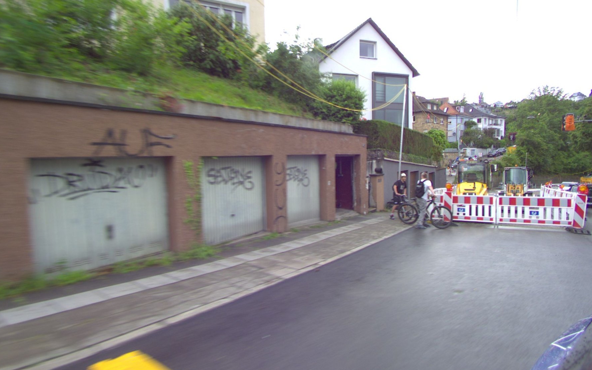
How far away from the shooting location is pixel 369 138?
659 inches

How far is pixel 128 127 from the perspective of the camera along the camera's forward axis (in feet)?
18.0

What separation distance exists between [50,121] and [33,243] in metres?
1.63

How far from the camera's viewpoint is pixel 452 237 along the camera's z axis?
29.1ft

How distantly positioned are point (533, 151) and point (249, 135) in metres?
68.1

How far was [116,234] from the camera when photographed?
569cm

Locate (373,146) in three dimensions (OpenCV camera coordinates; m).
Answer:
(3.94, -1.86, 16.67)

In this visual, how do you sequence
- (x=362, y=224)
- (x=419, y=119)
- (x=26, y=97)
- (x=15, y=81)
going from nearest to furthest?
(x=26, y=97) < (x=15, y=81) < (x=362, y=224) < (x=419, y=119)

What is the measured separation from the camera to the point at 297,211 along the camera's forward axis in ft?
33.3

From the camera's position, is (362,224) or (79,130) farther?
(362,224)

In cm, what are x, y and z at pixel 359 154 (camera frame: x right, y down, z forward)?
(258, -118, 1339)

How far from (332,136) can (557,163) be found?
73.6 m

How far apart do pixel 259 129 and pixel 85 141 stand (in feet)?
12.7

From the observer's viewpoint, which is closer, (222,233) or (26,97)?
(26,97)

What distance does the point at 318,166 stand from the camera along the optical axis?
36.4 feet

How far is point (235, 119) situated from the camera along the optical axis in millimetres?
7353

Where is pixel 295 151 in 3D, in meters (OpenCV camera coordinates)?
(-0.02, -0.92, 9.33)

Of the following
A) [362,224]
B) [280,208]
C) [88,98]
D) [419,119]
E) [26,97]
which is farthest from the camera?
[419,119]

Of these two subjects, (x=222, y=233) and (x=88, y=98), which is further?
(x=222, y=233)

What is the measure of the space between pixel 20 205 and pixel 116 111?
6.04 feet

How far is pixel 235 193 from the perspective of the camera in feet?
26.2

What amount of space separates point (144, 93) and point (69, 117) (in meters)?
1.64

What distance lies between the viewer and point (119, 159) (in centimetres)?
570
